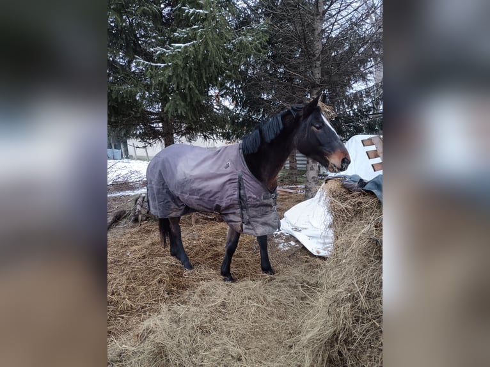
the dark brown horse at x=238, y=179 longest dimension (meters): 2.25
